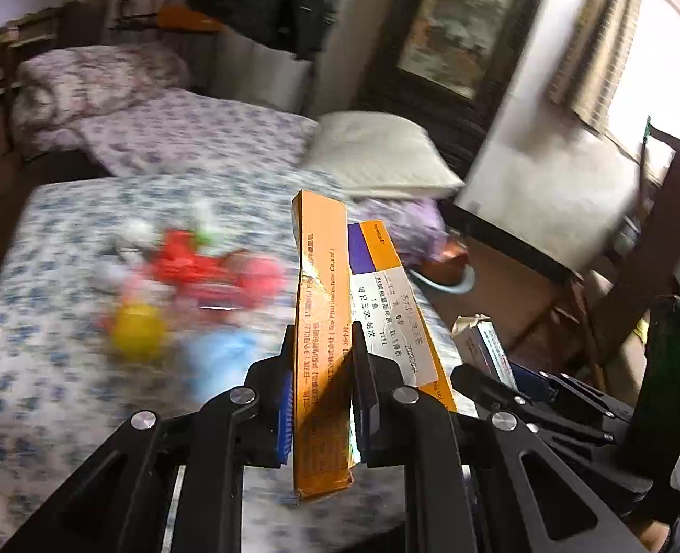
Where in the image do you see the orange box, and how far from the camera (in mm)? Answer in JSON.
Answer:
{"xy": [321, 336], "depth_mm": 107}

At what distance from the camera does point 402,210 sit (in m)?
0.669

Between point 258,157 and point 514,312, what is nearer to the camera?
point 258,157

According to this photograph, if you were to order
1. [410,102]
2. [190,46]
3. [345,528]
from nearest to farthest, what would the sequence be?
[345,528], [410,102], [190,46]

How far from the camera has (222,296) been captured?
254 millimetres

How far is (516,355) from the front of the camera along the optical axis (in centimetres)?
113.1

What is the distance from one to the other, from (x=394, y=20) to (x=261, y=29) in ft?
1.793

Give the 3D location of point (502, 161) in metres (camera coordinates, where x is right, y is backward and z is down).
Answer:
(0.829, -1.401, -0.562)

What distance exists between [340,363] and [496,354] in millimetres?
122

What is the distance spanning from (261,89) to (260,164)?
0.877 meters

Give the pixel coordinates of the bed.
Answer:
(37, 336)

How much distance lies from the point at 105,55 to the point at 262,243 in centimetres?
138.1

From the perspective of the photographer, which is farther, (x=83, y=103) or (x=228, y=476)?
(x=83, y=103)

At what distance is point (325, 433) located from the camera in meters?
0.093

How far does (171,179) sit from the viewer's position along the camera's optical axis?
40.3cm

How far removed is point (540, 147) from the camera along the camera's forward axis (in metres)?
1.292

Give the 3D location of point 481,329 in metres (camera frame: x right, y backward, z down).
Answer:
(0.087, -0.183, 0.034)

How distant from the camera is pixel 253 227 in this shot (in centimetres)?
38.4

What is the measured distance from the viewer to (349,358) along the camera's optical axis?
0.107 meters
